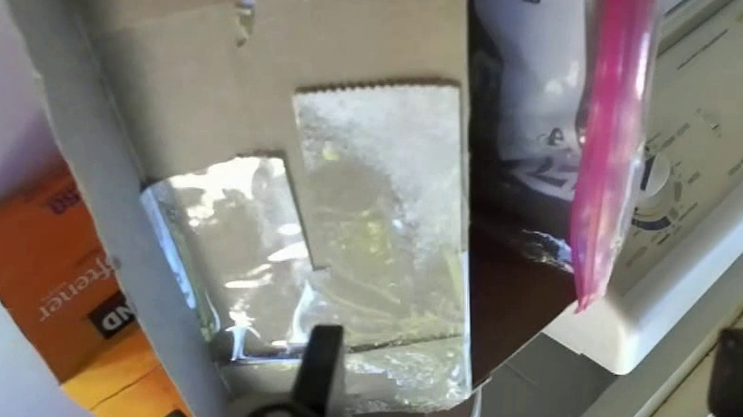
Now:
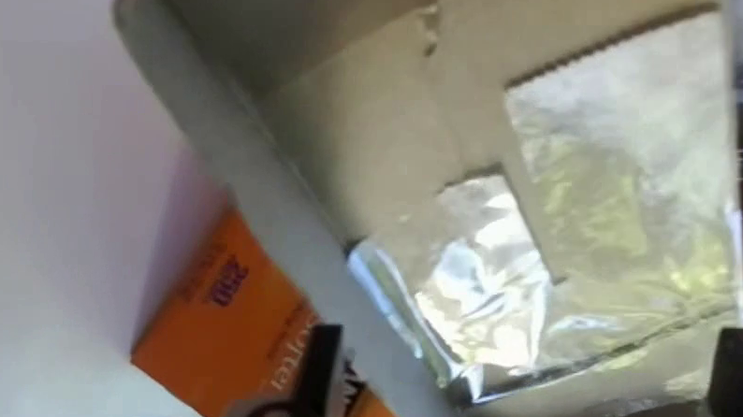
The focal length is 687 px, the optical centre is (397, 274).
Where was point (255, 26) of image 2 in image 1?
out of view
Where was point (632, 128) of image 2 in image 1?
[389, 158]
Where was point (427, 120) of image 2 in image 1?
[229, 94]
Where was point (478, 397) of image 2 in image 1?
[237, 357]
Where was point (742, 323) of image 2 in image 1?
[466, 351]
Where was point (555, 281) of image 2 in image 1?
[315, 267]
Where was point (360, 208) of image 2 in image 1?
[162, 153]
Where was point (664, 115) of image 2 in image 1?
[415, 156]
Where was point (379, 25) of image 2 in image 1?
[201, 7]
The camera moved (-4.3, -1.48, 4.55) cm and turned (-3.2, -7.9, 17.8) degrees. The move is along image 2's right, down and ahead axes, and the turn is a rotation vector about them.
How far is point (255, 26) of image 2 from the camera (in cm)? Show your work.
Same point in image 1: out of view, so can't triangulate
Depth by eye ≈ 12.8 cm
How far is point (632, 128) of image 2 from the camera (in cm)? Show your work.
Same point in image 1: (389, 158)
Lens distortion: small
Corrected for the turn = (389, 158) rotated by (3.2, 7.9, -17.8) degrees = (441, 112)
Disparity in x = 441 - 632 = -191 px
Pixels from centre = 441 - 397 = 44 px
Depth = (focal length * move right - pixels from centre * move ahead) / disparity = (687 * (-4.3) - 44 * 4.55) / (-191) = (-2954.1 - 200.2) / (-191) = -3154.3 / (-191) = 16.5 cm
